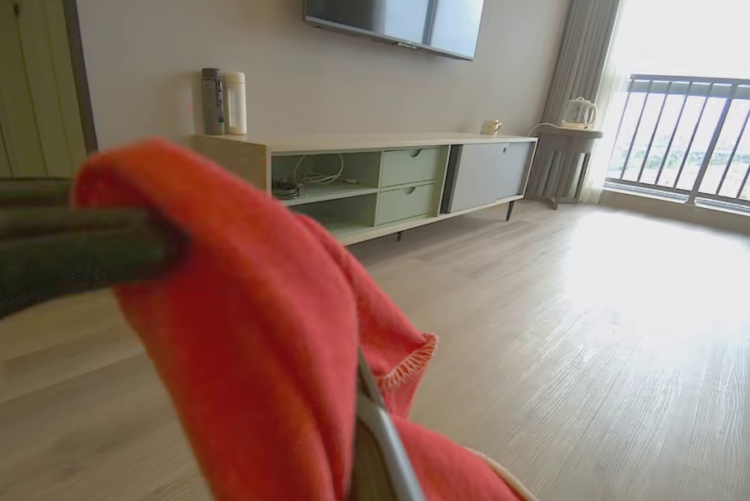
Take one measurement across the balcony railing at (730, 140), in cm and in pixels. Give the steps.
True size ≈ 89.2 cm
Opposite edges: (726, 205), (735, 79)
Size in pixels = sqrt((735 - 726)^2 + (205 - 79)^2) = 126 px
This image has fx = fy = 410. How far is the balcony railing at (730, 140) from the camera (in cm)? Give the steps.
Distance from the camera = focal length * true size / size in pixels = 410 * 89.2 / 126 = 290.3 cm
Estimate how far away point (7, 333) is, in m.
1.187
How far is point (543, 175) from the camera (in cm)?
316.9
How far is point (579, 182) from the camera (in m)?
3.179
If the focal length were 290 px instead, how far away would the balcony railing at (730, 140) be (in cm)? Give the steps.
Distance from the camera = focal length * true size / size in pixels = 290 * 89.2 / 126 = 205.3 cm
